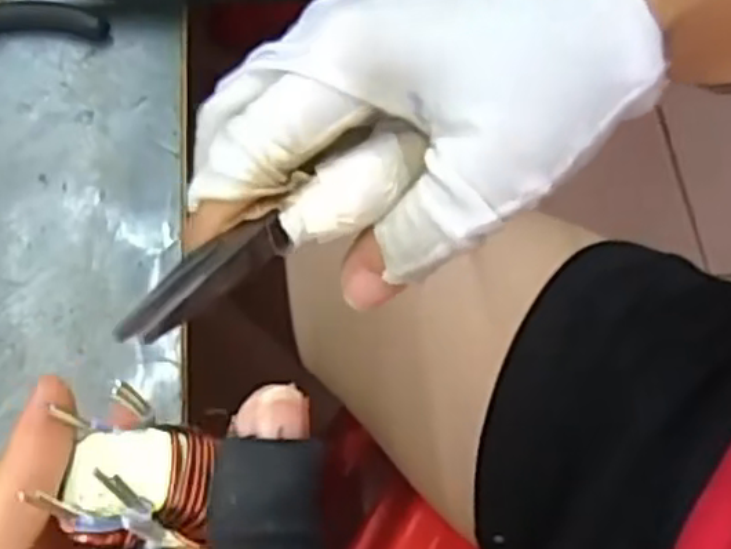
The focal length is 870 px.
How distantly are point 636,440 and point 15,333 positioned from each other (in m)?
0.303

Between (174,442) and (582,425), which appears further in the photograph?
(582,425)

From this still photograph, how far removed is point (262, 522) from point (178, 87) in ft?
0.576

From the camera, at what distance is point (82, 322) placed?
269 millimetres

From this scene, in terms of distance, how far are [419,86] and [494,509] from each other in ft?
1.020

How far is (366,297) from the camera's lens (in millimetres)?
243

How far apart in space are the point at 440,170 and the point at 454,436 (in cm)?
28.7

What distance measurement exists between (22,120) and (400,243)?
14.9 centimetres

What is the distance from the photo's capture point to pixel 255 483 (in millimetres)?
183

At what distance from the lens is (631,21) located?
0.764ft

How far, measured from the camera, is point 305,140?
0.224 m

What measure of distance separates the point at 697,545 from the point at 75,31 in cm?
29.2

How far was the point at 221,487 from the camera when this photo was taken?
185mm

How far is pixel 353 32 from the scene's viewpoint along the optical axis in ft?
0.730

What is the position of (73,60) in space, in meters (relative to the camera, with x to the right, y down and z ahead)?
(-0.107, -0.078, 0.301)

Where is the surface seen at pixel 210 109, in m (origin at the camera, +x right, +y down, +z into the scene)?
(-0.045, -0.048, 0.249)

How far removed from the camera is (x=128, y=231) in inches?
11.13

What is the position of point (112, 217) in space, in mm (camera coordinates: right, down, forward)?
(-85, -19, 284)

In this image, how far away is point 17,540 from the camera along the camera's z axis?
0.178 m
